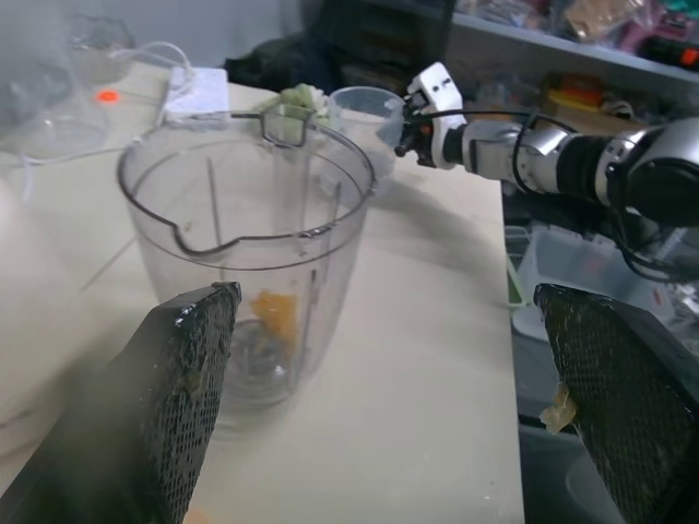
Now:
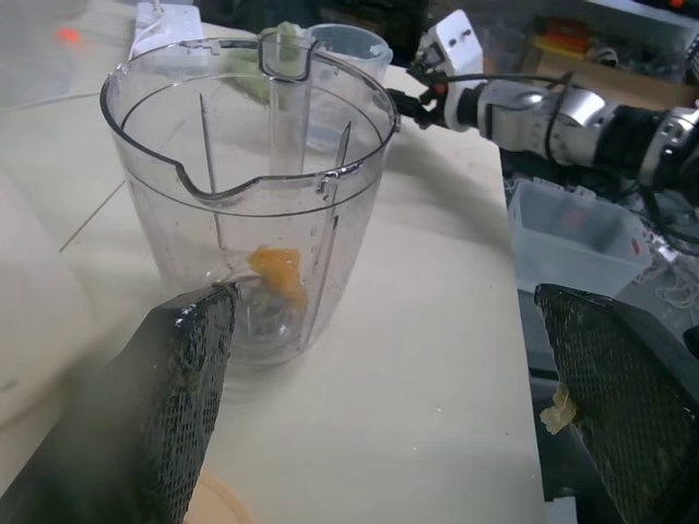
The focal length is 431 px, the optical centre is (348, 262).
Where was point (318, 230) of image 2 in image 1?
[298, 283]
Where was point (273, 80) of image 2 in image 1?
[274, 145]
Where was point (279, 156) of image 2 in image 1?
[278, 212]
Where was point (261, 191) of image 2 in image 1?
[243, 249]
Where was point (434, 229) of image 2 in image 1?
[433, 278]
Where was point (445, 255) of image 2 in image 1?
[442, 304]
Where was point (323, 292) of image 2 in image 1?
[311, 337]
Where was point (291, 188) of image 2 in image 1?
[270, 246]
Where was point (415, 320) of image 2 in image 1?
[408, 366]
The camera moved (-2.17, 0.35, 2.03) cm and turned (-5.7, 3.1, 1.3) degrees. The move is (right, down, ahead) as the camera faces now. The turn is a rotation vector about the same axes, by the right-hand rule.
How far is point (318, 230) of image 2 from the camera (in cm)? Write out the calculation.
Same point in image 1: (298, 283)
Lens distortion: small
Corrected for the turn = (298, 283) rotated by (5.7, -3.1, -1.3) degrees = (274, 241)
Parallax in x = 274 - 318 = -44 px
Pixels from centre = 274 - 348 = -74 px
Depth = (focal length * move right - pixels from centre * move ahead) / parallax = (431 * (-2.17) - (-74) * 2.03) / (-44) = (-935.27 - (-150.22)) / (-44) = -785.05 / (-44) = 17.8 cm
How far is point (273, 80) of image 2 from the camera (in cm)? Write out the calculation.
Same point in image 1: (274, 145)
Lens distortion: small
Corrected for the turn = (274, 145) rotated by (5.7, -3.1, -1.3) degrees = (244, 98)
Parallax in x = 244 - 273 = -29 px
Pixels from centre = 244 - 348 = -104 px
Depth = (focal length * move right - pixels from centre * move ahead) / parallax = (431 * (-2.17) - (-104) * 2.03) / (-29) = (-935.27 - (-211.12)) / (-29) = -724.15 / (-29) = 25.0 cm
